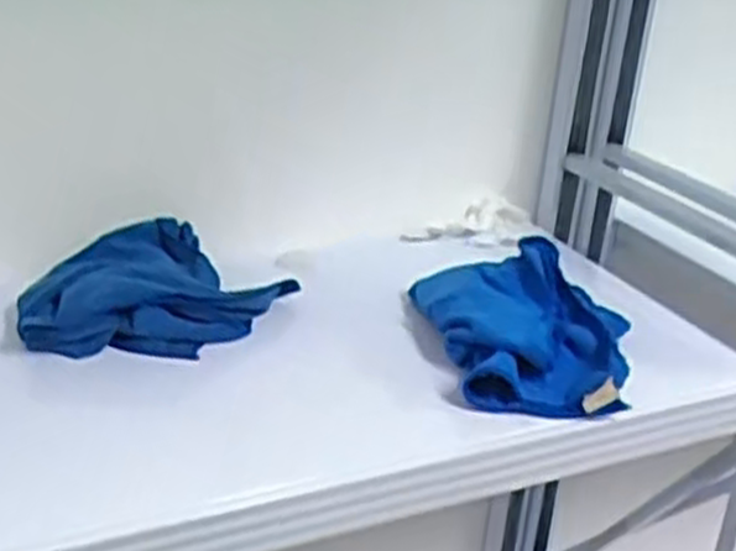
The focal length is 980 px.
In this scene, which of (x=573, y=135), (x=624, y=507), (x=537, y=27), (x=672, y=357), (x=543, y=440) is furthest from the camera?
(x=624, y=507)

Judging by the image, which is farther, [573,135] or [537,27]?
[573,135]

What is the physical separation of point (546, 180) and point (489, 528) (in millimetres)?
489

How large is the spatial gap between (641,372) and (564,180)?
0.29 meters

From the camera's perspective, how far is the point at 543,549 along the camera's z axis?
4.555 ft

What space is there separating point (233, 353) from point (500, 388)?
0.24 m

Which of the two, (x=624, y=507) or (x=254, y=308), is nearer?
(x=254, y=308)

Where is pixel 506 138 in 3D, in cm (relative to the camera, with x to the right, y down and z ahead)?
(16.2, -16.0, 114.3)

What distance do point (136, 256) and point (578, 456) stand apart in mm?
440

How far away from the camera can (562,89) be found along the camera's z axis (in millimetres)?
1053

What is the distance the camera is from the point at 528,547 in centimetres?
138.8

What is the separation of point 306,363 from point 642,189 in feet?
1.45

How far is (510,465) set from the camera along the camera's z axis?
2.568 feet

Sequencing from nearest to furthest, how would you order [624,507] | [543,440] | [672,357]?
1. [543,440]
2. [672,357]
3. [624,507]

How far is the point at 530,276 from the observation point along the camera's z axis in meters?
0.90

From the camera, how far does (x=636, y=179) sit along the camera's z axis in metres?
1.09

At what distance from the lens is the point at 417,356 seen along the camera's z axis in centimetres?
89.6

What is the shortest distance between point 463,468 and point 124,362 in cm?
30.7

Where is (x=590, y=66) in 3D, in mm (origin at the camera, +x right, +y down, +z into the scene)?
(230, -217, 1015)

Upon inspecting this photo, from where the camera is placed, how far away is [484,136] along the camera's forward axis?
3.740ft

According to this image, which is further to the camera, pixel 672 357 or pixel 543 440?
pixel 672 357

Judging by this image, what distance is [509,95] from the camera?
1060 millimetres

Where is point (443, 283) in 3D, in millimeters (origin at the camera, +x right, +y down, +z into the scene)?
(74, 8, 959)
